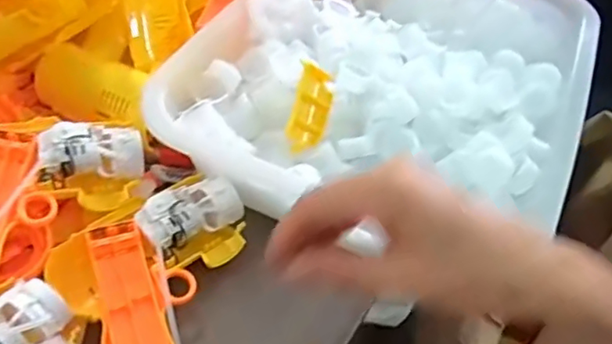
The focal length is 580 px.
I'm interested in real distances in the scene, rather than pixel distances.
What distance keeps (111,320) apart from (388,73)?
28.9 centimetres

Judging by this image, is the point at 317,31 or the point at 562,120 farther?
the point at 317,31

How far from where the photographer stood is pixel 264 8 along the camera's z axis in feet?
1.632

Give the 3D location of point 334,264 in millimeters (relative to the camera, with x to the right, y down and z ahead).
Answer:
(14, 45, 283)

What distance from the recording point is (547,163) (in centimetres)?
41.8

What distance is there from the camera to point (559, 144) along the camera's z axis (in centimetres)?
43.2

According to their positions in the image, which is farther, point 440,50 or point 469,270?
point 440,50

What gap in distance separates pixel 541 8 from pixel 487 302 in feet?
1.336

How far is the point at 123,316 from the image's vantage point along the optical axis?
1.214 ft

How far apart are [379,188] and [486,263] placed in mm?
57

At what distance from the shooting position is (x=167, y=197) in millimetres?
418

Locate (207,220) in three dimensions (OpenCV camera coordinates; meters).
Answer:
(-0.071, 0.035, 0.421)

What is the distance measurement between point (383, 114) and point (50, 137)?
0.252 meters

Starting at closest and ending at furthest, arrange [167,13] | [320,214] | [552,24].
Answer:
1. [320,214]
2. [167,13]
3. [552,24]

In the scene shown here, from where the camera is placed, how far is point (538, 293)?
24.9 centimetres

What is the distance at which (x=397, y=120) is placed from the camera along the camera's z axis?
0.475 metres

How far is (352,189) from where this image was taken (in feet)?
0.903

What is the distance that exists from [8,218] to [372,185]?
247 millimetres

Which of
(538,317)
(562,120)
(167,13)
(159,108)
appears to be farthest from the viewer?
(167,13)

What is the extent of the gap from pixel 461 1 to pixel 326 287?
411mm

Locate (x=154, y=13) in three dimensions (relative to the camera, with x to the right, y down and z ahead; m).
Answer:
(-0.129, -0.135, 0.496)

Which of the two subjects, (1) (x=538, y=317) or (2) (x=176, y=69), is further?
(2) (x=176, y=69)

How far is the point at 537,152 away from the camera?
430mm
